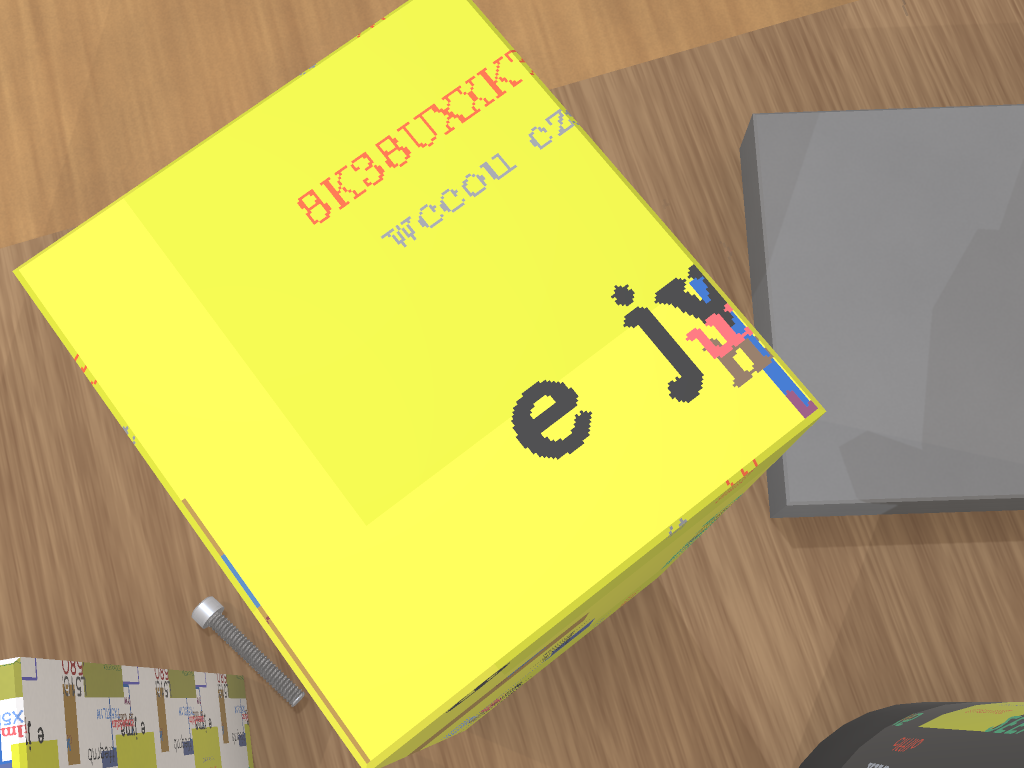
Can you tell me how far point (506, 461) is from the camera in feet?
0.46

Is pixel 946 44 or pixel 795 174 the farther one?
pixel 946 44

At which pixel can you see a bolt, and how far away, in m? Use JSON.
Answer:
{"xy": [245, 648], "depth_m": 0.325}

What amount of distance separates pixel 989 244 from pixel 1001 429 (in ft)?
0.17

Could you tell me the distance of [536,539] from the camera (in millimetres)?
138

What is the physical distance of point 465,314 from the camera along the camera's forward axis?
145 mm

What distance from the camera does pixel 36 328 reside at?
0.35 m

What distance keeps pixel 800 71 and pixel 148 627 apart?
25.0cm

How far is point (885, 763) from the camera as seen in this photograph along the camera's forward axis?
25.5 cm

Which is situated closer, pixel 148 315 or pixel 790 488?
pixel 148 315

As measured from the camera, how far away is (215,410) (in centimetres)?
14.2

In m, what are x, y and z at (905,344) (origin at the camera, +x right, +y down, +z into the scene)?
(0.105, -0.010, 0.324)

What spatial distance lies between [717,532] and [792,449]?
3.5cm

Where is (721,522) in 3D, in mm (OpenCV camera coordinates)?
(58, 38, 337)

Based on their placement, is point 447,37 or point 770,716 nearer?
point 447,37

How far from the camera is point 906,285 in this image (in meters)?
0.33

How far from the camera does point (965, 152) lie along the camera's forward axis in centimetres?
33.8

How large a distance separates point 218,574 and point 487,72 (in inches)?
8.64
